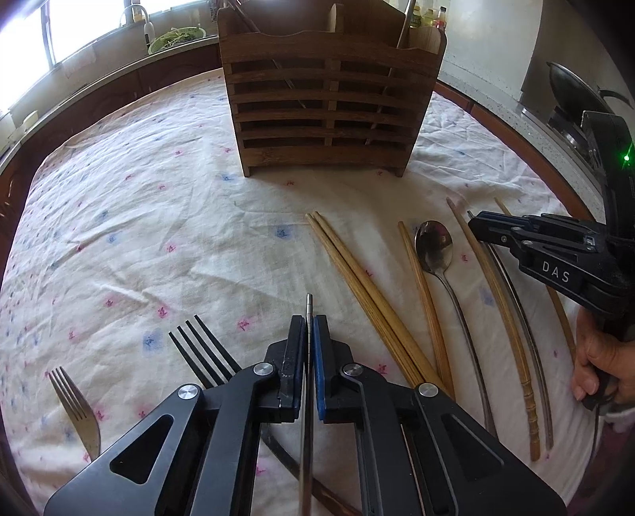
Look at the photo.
- What distance is there between the wooden chopsticks located at (365, 294) and the clothed desk located at (139, 238)? Reply in plain English.
- roughly 6.5 inches
- Which one is less deep in the scene, the spot at pixel (124, 203) or the wooden chopsticks located at (365, 294)? Reply in plain English.
- The wooden chopsticks located at (365, 294) are closer to the camera.
- Camera-to-clothed desk located at (139, 238) range? Reply in plain English.
- Around 6.1 inches.
- Could you tell me how far apart the spot at pixel (235, 218) and the spot at pixel (404, 199) really are? Reply in plain English.
- Around 5.2 inches, point to point.
- distance from camera to the spot at pixel (223, 198)? Reply in plain English.
- Its depth is about 6.9 inches.
- I'd like to know which is nearer the camera: the spot at pixel (141, 287) or the spot at pixel (170, 144). Reply in plain English.
- The spot at pixel (141, 287) is the nearer one.
- So how far is the spot at pixel (223, 198) from the spot at pixel (141, 287)? Reply in plain English.
- approx 3.5 inches
- Depth estimate for the spot at pixel (404, 199), please. Reply in plain English.
- Roughly 7.2 inches.
